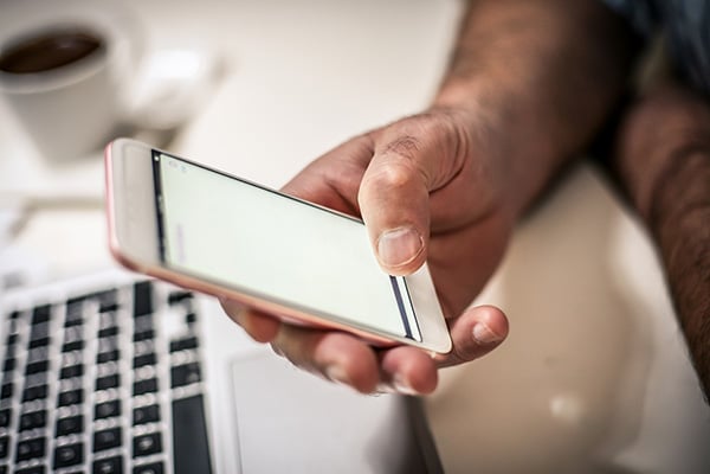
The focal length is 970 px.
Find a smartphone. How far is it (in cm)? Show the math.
Pixel: (262, 250)
Edge pixels: (108, 184), (446, 328)
Apparent size = sqrt((446 - 108)^2 + (328 - 184)^2) = 367 px
Real size: about 12.3 cm
Distance from the camera = focal length * real size / apparent size = 970 * 12.3 / 367 = 32.5 cm
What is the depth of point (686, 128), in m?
0.46
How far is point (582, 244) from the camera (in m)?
0.41
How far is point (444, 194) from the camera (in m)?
0.38
